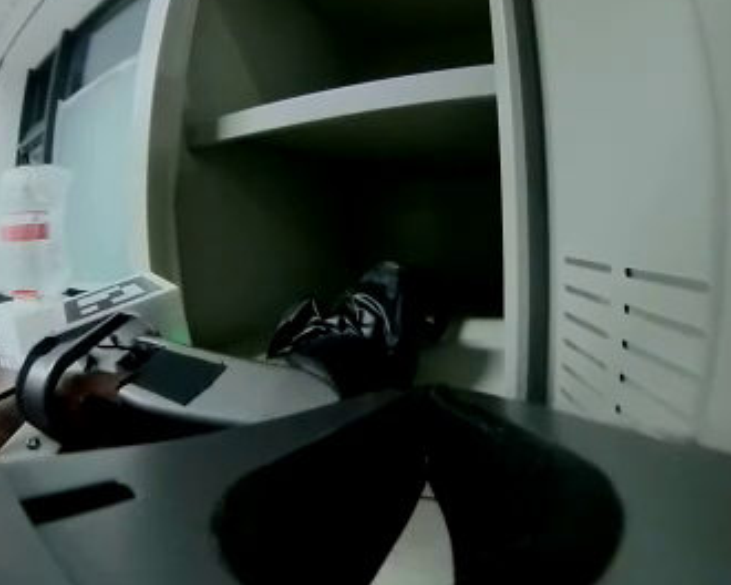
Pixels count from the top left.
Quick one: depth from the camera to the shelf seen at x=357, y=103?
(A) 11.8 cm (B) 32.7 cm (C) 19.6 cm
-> C
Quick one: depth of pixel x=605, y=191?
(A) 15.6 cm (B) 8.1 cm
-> B
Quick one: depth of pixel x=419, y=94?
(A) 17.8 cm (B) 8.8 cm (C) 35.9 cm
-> A
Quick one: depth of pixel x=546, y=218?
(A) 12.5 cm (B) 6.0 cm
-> A
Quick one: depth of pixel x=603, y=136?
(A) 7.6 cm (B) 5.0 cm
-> A
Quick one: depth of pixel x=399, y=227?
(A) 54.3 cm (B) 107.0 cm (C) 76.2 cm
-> A
